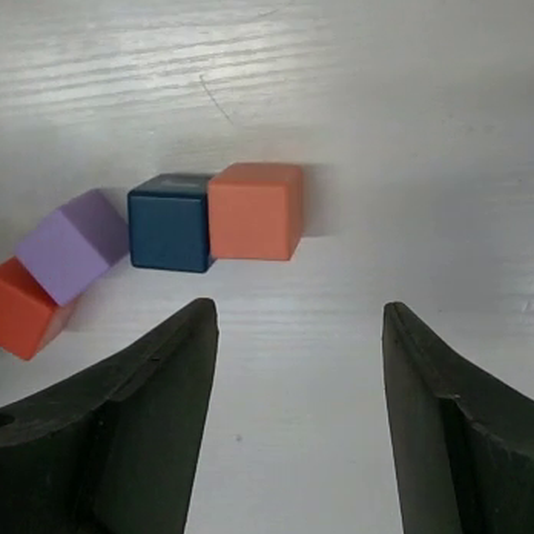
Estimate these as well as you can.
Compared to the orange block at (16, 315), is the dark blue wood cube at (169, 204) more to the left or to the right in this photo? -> Right
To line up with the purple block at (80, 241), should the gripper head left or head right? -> Left
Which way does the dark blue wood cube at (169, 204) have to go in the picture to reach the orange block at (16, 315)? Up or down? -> Down
